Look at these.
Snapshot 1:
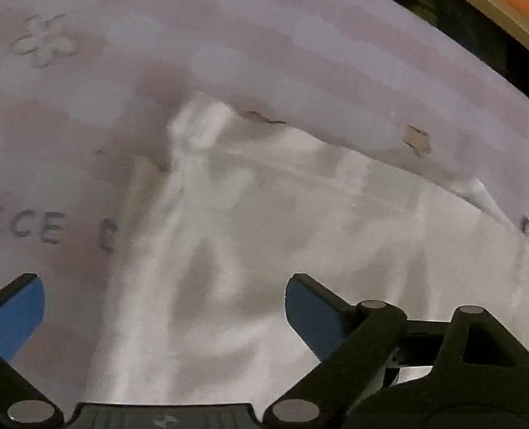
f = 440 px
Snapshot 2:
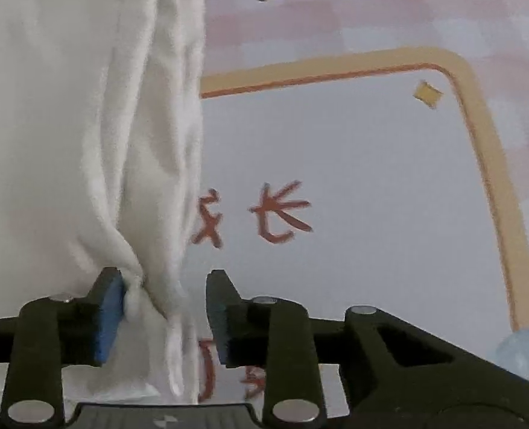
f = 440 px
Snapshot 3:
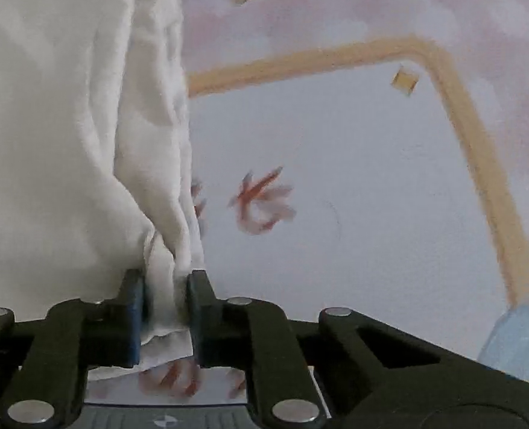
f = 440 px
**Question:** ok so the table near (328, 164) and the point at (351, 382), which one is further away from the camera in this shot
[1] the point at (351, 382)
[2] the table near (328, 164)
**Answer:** [2]

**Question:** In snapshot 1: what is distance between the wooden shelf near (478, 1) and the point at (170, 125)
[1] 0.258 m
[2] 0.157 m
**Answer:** [1]

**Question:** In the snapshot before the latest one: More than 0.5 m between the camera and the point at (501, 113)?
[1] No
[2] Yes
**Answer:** [1]

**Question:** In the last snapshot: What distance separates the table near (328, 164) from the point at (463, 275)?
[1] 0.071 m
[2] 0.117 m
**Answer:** [1]

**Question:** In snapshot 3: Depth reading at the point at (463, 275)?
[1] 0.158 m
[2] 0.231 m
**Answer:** [1]

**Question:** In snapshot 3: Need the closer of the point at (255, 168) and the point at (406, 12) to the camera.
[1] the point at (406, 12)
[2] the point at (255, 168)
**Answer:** [2]

